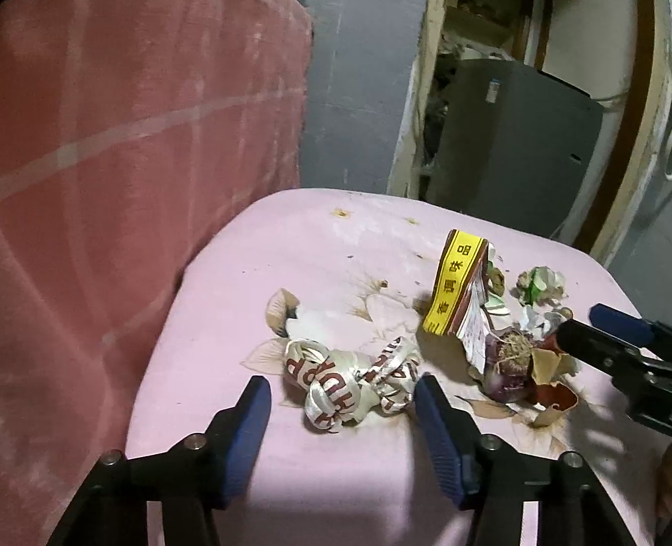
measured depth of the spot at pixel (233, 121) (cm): 22.4
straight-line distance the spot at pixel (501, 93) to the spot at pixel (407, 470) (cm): 110.6
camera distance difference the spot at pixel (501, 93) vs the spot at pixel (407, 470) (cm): 68.8
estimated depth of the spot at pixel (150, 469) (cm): 5.8
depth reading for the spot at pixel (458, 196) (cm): 114.3
